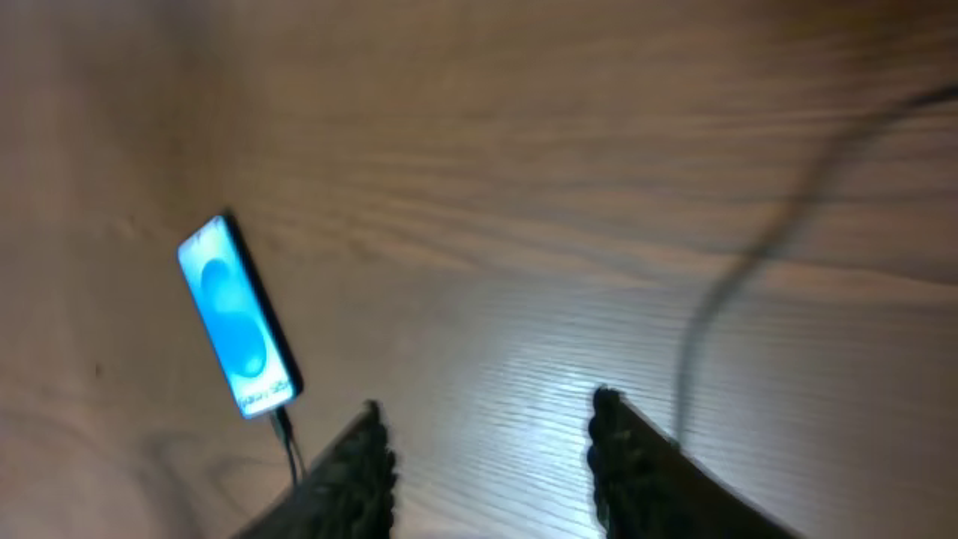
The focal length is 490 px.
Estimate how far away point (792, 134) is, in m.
0.223
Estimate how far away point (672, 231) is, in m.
0.251
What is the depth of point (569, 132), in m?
0.267
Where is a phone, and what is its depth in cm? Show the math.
Location: (225, 283)
Edges: (201, 228), (276, 408)
Span in the image = √((276 − 201)² + (408 − 228)²) = 195 px
Physical span ≈ 15.8 cm
Distance from the camera = focal length × physical span ÷ span in the image = 490 × 15.8 ÷ 195 = 39.7 cm
